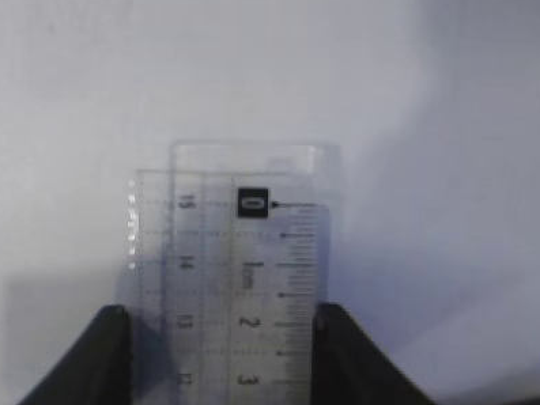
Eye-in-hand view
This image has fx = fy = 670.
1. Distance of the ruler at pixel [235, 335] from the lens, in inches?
~4.9 in.
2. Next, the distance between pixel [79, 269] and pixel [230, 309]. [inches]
~1.1 in.
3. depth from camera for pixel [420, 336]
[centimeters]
~12.6 cm.
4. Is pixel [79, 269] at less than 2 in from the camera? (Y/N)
N.
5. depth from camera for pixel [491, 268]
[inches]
~4.9 in.
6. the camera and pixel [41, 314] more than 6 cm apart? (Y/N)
Y.
